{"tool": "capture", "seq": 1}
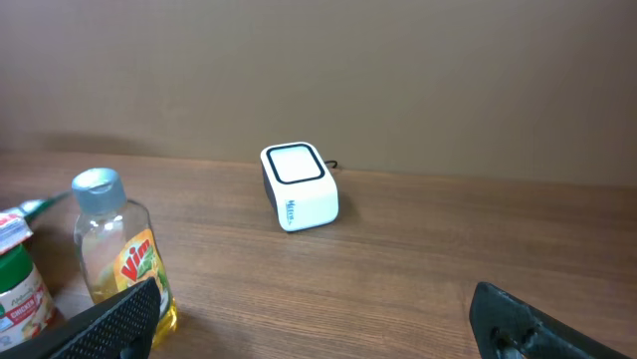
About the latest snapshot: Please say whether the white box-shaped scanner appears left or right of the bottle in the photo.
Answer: Right.
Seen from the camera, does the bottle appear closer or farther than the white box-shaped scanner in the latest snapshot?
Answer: Closer.
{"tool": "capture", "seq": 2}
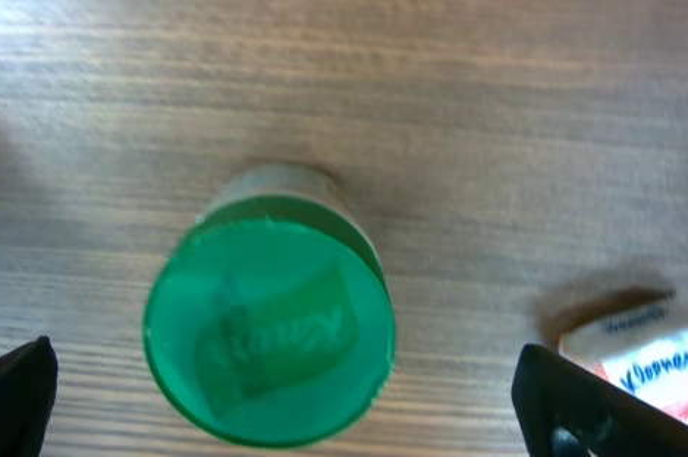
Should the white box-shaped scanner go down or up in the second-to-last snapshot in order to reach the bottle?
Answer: Down.
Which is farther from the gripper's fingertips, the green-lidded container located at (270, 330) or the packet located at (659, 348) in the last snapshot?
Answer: The packet.
